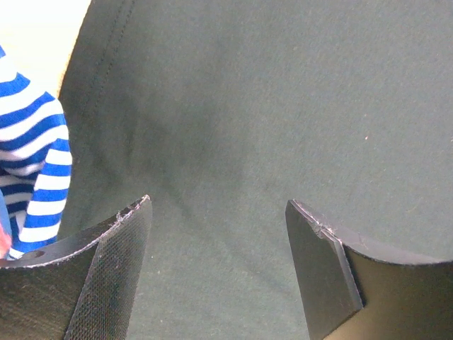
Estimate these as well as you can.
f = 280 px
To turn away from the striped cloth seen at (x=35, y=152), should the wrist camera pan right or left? Right.
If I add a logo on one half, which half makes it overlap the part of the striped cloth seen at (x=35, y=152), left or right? Left.
